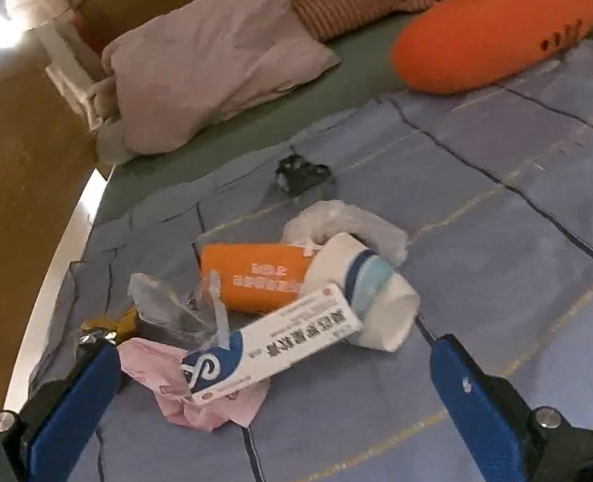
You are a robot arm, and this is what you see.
Query: What's the z-distance of the white-and-blue box @ <277, 351> from the camera (cm)? Answer in a sentence.
Result: The camera sees the white-and-blue box @ <277, 351> at a depth of 25 centimetres.
Query: Which lies at a shorter distance from the camera: the surface at <351, 114> or the surface at <565, 338>? Answer in a sentence.
Result: Of the surface at <351, 114> and the surface at <565, 338>, the lower depth value goes to the surface at <565, 338>.
Query: Give me the range from the camera to the white tube @ <375, 290>. In cm, please. Answer in a sentence.
Result: The distance from the camera to the white tube @ <375, 290> comes out to 27 centimetres.
Query: Find the depth of the surface at <345, 315>. In cm, please. Answer in a sentence.
Result: Seen from the camera, the surface at <345, 315> lies at a depth of 25 centimetres.
Query: What's the z-distance of the surface at <277, 281> from the camera (cm)? Answer in a sentence.
Result: The surface at <277, 281> appears at a camera distance of 31 centimetres.
Query: Distance of the surface at <319, 11> from the lens (cm)? Answer in a sentence.
Result: The surface at <319, 11> sits 82 centimetres from the camera.
